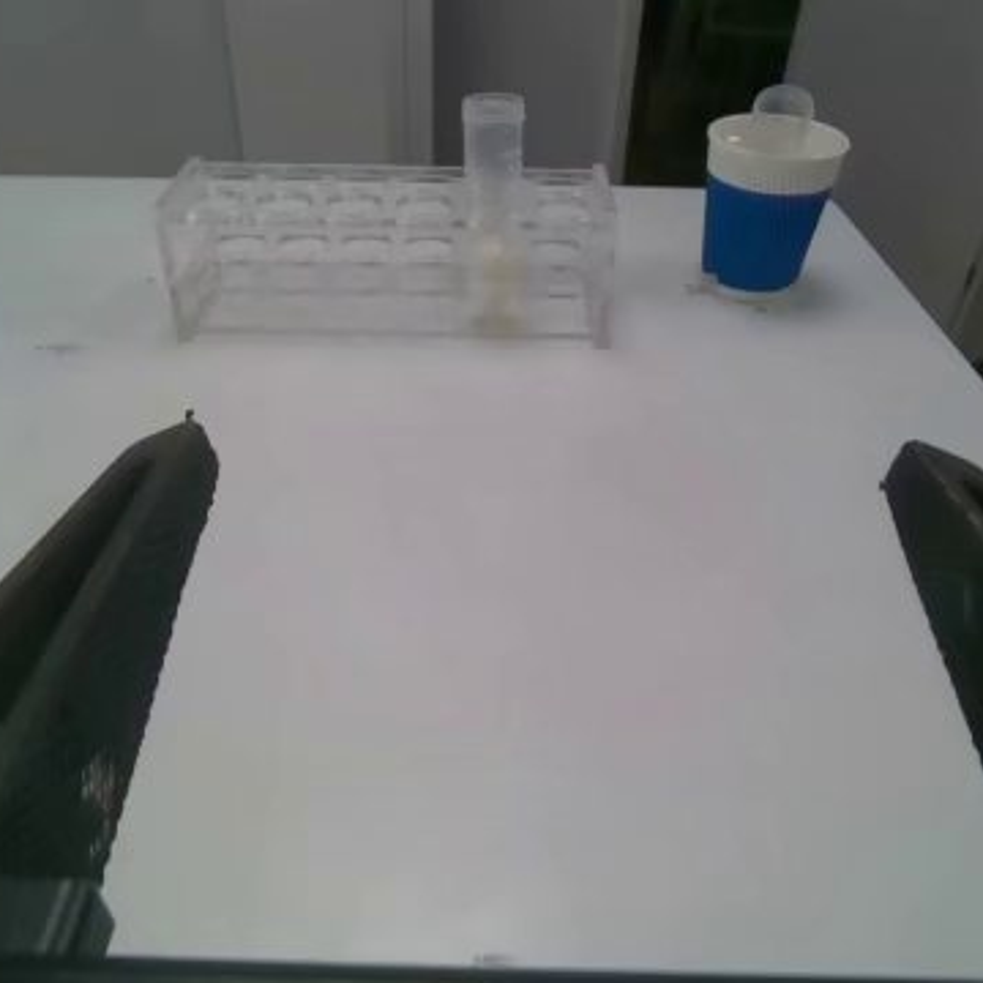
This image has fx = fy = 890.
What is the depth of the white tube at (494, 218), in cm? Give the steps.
True size ≈ 12.4 cm
Edge pixels: (492, 93), (496, 336)
Size in the image = sqrt((496 - 492)^2 + (336 - 93)^2) = 243 px
Depth = focal length * true size / size in the image = 890 * 12.4 / 243 = 45.4 cm
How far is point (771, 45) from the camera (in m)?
2.314
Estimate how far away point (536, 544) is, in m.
0.363
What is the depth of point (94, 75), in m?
1.306
